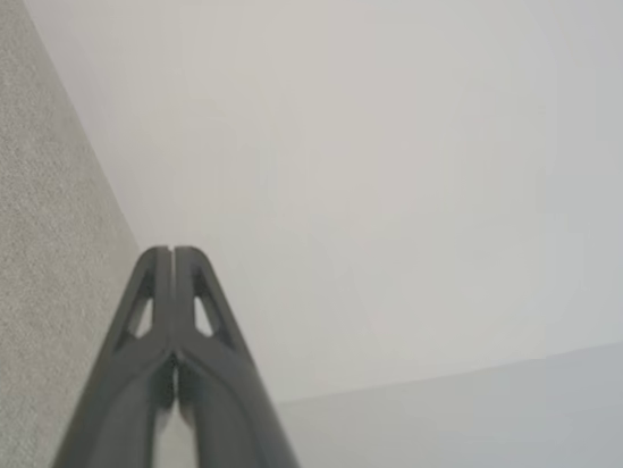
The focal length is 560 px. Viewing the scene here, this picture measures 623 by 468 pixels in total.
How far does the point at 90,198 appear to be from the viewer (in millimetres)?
383

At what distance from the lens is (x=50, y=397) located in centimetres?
26.6

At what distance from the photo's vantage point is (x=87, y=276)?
0.339 metres

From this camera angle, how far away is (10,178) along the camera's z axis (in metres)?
0.275

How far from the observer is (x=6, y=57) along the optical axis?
1.001 feet

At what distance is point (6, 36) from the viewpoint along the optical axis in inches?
12.34

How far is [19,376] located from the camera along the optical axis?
24.5 cm

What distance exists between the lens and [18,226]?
0.890 feet

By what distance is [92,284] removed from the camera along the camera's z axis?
34.4cm
